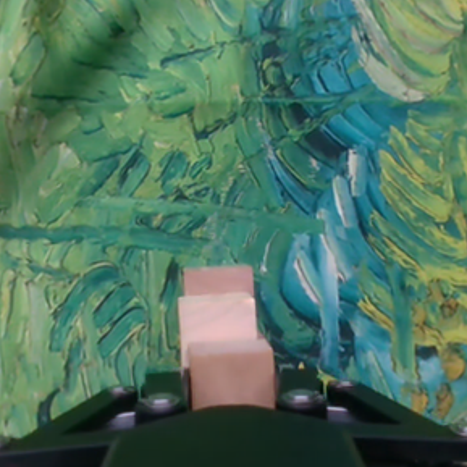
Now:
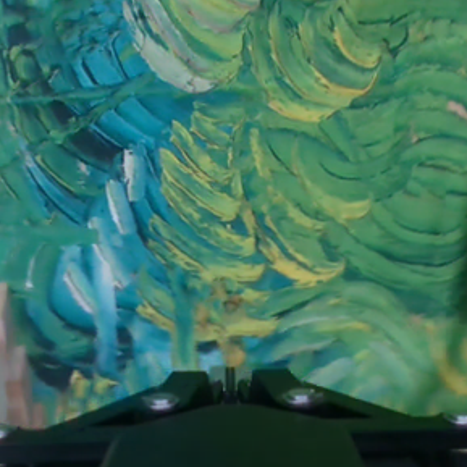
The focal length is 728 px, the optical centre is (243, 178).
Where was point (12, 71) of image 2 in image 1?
[263, 78]
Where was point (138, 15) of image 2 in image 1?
[363, 37]
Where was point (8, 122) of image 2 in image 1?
[257, 118]
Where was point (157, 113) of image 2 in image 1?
[377, 119]
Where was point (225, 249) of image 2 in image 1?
[439, 250]
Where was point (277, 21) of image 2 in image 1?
out of view
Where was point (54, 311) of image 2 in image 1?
[284, 297]
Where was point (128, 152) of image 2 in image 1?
[352, 152]
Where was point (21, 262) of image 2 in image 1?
[258, 246]
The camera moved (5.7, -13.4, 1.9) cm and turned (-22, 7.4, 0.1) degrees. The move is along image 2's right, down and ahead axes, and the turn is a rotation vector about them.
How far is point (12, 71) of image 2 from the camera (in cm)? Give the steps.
In image 1: (263, 78)
Lens distortion: small
Corrected for the turn = (263, 78) rotated by (22, -7.4, -0.1) degrees = (163, -241)
Disparity in y = -241 − 71 = -312 px
Pixels from centre = -241 − 178 = -419 px
Depth = (focal length × move down − pixels from centre × move ahead) ÷ disparity = (728 × (-13.4) − (-419) × 1.9) ÷ (-312) = (-9755.2 − (-796.1)) ÷ (-312) = -8959.1 ÷ (-312) = 28.7 cm
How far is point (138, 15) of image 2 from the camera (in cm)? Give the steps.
In image 1: (363, 37)
Lens distortion: small
Corrected for the turn = (363, 37) rotated by (22, -7.4, -0.1) degrees = (278, -290)
Disparity in y = -290 − 15 = -305 px
Pixels from centre = -290 − 178 = -468 px
Depth = (focal length × move down − pixels from centre × move ahead) ÷ disparity = (728 × (-13.4) − (-468) × 1.9) ÷ (-305) = (-9755.2 − (-889.2)) ÷ (-305) = -8866 ÷ (-305) = 29.1 cm
